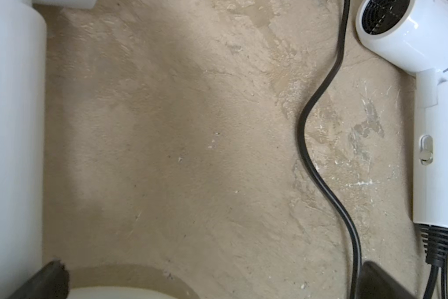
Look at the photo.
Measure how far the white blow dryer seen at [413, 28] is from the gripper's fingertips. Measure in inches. 10
